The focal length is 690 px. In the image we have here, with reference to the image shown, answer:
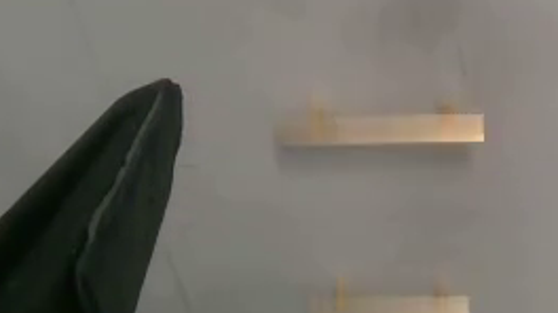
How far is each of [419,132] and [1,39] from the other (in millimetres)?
301

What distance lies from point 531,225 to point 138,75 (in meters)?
0.349

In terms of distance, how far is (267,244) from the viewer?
647mm

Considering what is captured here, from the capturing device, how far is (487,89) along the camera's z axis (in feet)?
1.580

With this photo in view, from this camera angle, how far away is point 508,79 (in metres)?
0.472

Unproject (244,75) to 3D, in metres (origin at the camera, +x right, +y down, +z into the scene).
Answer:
(-0.023, -0.059, 0.502)

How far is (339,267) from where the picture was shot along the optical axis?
25.99 inches

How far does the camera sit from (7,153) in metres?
0.593

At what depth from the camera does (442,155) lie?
0.537 meters

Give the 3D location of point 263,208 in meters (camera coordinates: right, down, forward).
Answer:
(-0.011, 0.044, 0.609)

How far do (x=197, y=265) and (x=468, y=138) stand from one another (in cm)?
30.1

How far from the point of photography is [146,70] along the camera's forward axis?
1.676 ft

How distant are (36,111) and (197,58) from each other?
0.139 metres

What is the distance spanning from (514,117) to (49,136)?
0.358 metres

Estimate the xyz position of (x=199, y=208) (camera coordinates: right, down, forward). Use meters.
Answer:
(-0.065, 0.044, 0.618)

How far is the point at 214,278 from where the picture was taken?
2.292 ft

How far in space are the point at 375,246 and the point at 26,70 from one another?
31.9 cm

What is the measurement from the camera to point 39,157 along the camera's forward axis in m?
0.593
